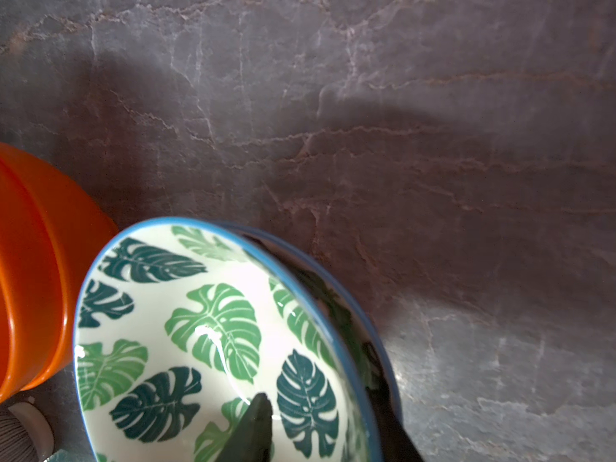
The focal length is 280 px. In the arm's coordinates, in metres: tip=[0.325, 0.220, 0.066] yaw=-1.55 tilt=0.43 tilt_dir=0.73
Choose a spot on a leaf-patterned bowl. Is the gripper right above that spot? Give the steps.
Leaf-patterned bowl: pixel (201, 325)
Spot straight below the gripper: (344, 338)
Gap right in the picture ≈ -0.065 m
Gap up in the picture ≈ 0.009 m
Picture right, in the arm's axes = (cos(yaw), sin(yaw)) = (cos(-1.55), sin(-1.55)) = (0.021, -1.000)
Picture up, in the arm's axes = (-sin(yaw), cos(yaw)) = (1.000, 0.021)
Move = gap right * picture right + gap up * picture up = -0.065 * (0.021, -1.000) + 0.009 * (1.000, 0.021) = (0.008, 0.065) m
New position = tip + move = (0.325, 0.220) + (0.008, 0.065) = (0.333, 0.285) m
Length of the move = sqrt(0.008^2 + 0.065^2) = 0.065 m
Lined up (within 0.02 m)? 0.065 >= 0.02, so no
